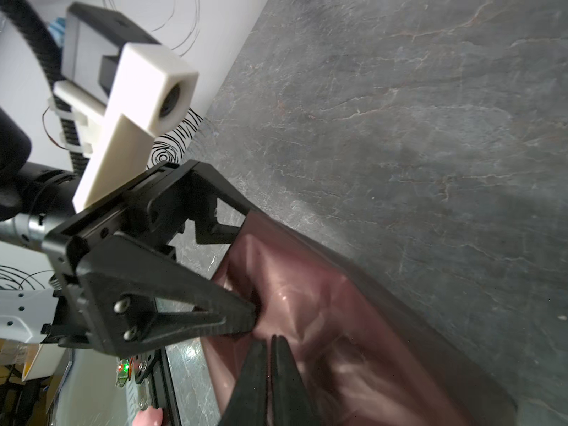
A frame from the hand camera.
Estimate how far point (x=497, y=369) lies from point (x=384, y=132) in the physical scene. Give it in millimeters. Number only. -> 199
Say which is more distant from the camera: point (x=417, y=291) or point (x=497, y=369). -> point (x=417, y=291)
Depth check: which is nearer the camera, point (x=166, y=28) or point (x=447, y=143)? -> point (x=447, y=143)
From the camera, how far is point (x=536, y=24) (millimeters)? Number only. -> 204
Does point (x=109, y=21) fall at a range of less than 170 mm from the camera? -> Yes
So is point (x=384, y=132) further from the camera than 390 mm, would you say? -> No
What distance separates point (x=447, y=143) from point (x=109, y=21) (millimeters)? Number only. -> 247
